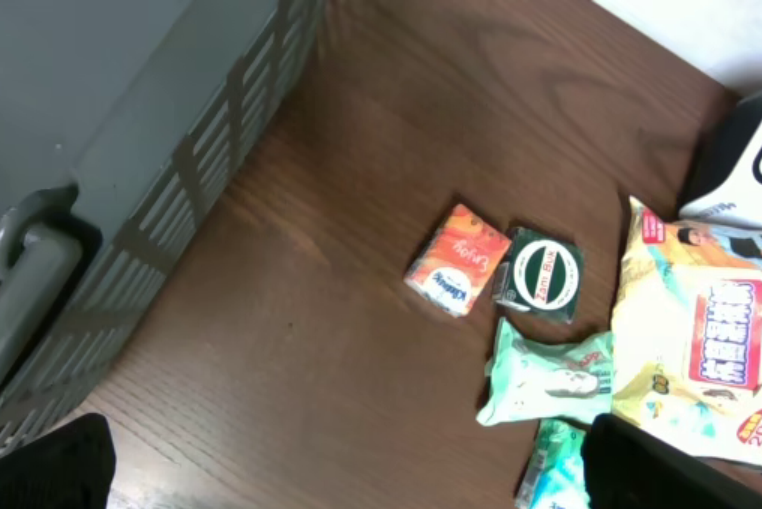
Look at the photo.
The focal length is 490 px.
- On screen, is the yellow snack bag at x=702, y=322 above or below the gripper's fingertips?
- above
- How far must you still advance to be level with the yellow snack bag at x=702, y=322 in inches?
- 9.9 in
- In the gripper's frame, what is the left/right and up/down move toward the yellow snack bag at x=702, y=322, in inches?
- 11.0 in right, 5.1 in down
